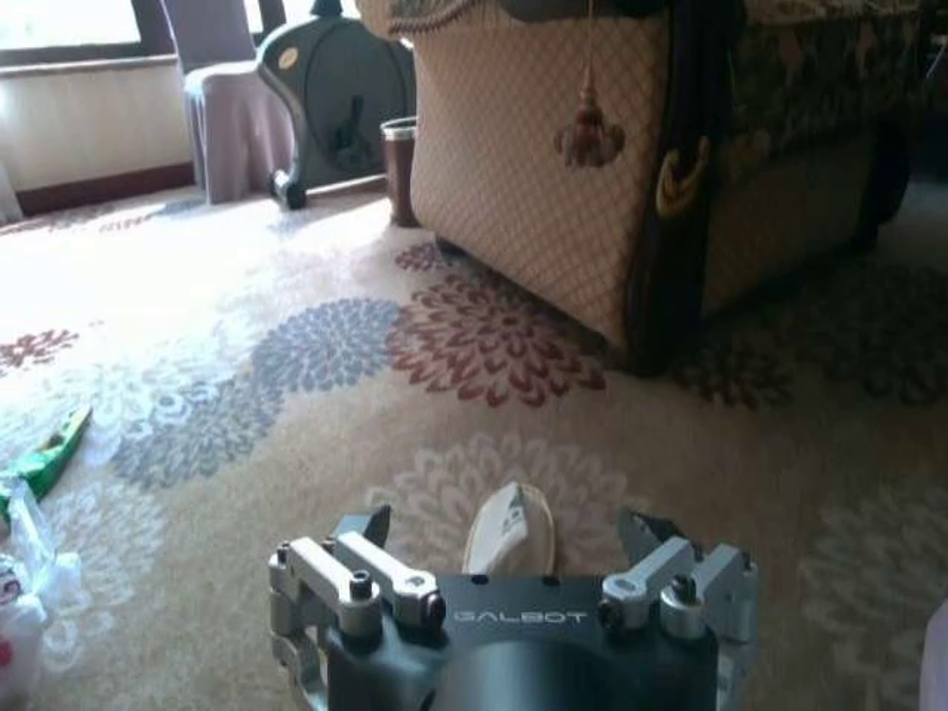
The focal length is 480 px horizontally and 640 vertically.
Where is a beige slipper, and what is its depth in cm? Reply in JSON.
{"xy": [511, 541], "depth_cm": 55.5}
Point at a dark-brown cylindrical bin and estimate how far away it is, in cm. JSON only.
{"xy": [400, 132], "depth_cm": 158.2}
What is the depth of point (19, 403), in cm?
96.8
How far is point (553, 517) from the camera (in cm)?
65.0
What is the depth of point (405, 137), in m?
1.58
